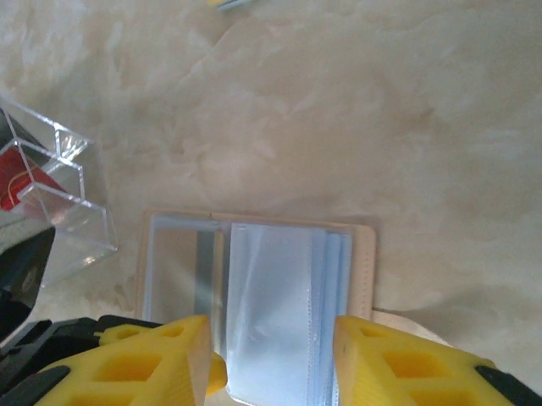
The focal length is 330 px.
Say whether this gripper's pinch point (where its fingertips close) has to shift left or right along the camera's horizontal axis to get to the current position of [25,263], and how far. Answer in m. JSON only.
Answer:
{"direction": "left", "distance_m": 0.093}

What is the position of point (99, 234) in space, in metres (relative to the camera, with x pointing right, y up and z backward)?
(-0.136, -0.022, -0.263)

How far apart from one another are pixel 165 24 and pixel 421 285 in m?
0.242

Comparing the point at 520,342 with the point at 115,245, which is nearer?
the point at 520,342

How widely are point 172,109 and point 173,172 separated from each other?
4.5cm

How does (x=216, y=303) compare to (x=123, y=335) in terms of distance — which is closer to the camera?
(x=123, y=335)

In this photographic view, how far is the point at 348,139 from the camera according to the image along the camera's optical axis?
0.575ft

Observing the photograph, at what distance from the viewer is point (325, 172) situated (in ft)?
0.592

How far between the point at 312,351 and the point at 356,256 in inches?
2.11

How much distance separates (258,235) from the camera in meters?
0.189

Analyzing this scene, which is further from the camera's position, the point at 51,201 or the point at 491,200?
the point at 51,201

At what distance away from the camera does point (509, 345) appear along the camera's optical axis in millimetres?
139

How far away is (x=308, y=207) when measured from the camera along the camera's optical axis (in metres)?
0.184

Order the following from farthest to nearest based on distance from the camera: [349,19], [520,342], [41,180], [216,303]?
[41,180]
[216,303]
[349,19]
[520,342]

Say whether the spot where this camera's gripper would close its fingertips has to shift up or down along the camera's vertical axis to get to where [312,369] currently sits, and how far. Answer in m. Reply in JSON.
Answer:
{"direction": "down", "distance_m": 0.047}

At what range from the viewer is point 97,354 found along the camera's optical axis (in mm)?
68

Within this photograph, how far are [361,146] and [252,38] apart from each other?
0.100 metres

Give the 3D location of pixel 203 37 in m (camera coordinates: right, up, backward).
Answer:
(-0.046, 0.115, -0.225)

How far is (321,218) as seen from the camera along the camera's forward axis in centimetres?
18.0

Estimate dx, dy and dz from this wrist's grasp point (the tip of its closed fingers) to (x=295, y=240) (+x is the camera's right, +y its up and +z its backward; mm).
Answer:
(13, 17, -84)

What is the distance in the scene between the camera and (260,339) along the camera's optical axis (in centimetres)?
18.4

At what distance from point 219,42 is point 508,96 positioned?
0.167 metres

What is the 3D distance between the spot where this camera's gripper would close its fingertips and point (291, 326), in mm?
87

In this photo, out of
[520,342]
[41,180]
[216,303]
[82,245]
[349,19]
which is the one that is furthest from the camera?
[82,245]

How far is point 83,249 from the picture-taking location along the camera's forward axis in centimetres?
27.2

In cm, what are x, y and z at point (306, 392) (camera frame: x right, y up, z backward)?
(1.8, -9.5, -16.9)

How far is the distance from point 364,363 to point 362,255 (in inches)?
4.20
